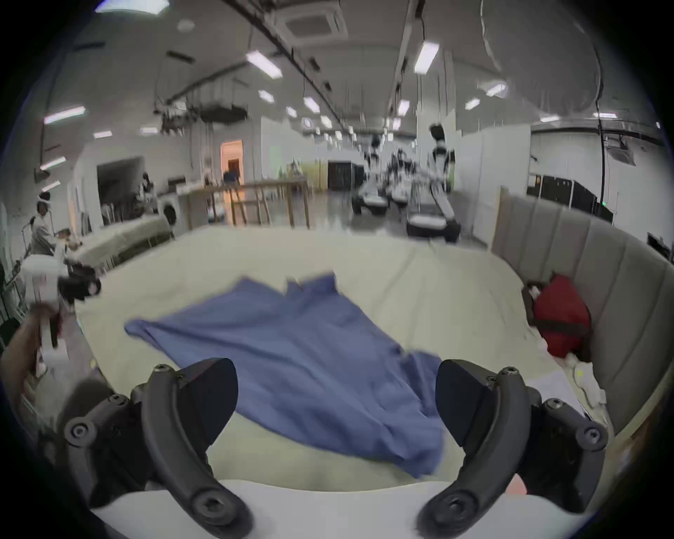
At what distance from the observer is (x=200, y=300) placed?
0.499 metres

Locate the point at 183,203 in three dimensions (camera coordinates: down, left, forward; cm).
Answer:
(-90.4, 209.7, 210.4)

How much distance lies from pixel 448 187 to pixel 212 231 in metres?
2.561

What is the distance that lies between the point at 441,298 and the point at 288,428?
51.2cm

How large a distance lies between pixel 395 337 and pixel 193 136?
29.155 feet

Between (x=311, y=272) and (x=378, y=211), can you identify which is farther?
(x=378, y=211)

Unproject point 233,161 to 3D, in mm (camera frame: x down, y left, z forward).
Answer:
(-4111, 3904, 6179)

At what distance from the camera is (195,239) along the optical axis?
1046 mm

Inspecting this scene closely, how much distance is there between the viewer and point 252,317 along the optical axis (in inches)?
17.40

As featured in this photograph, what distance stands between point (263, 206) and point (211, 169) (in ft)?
17.901

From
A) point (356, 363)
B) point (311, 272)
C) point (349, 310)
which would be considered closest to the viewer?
point (356, 363)

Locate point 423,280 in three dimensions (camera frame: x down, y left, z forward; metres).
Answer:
(0.036, -0.292, 0.633)

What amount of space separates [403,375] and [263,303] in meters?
0.380

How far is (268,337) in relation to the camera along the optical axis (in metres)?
0.386

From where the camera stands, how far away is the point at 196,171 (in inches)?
226.69

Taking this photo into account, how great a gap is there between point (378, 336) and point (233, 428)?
314 millimetres

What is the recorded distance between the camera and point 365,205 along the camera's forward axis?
364.5 centimetres

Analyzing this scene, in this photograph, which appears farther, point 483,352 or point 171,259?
point 171,259

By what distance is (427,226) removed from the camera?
7.291 feet

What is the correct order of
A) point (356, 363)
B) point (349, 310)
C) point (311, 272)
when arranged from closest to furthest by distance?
point (356, 363) < point (349, 310) < point (311, 272)

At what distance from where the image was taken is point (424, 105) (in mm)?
3972

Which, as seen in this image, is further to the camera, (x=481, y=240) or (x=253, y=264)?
(x=481, y=240)

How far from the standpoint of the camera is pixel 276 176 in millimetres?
7089
